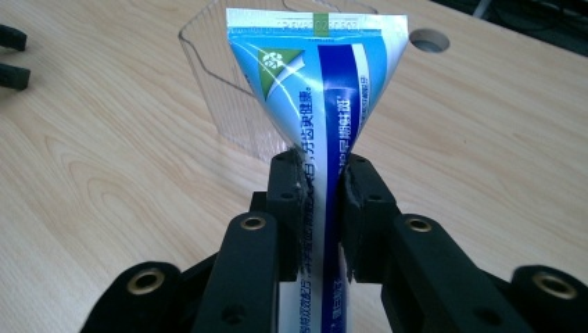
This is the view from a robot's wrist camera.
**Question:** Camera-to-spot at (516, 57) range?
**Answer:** Estimated at 0.356 m.

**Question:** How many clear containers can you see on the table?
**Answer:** There is one clear container.

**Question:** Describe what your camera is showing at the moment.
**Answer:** A black gripper is pinching a blue and white tube with Chinese writing on it, above a light wooden tabletop with a clear container behind it.

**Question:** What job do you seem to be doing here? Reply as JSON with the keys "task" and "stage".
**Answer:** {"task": "picking up or moving an item with the gripper", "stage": "item held between the fingers"}

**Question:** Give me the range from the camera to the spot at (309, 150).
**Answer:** It's about 0.088 m away.

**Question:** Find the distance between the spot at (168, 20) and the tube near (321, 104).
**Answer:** Roughly 0.394 m.

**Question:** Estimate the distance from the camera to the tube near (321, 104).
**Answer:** Around 0.084 m.

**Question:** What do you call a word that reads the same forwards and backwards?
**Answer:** A palindrome

